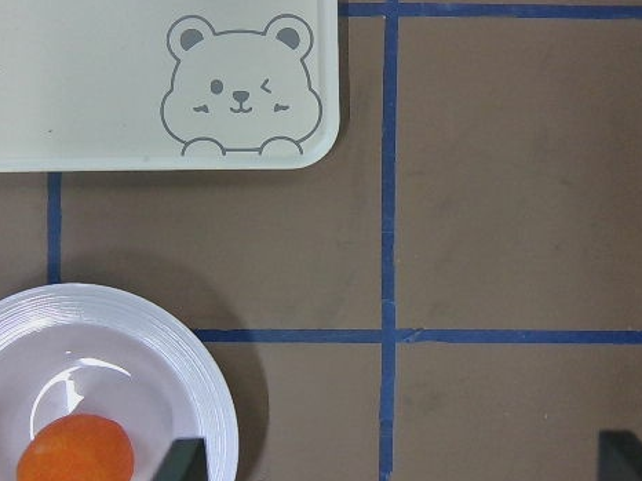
### To slide the orange at (77, 465) toward the centre of the photo, which side of it should you push on, right or left?
left

### Scanning the camera image from right to left, does the orange at (77, 465) show up later than the gripper?
yes

### To slide the plate at (53, 352) toward the centre of the photo, which side of it should you push on, left or right?
left

### If the camera swivels sideways, in which direction, right or left, does the plate at (53, 352) get centred before it is lost?
left

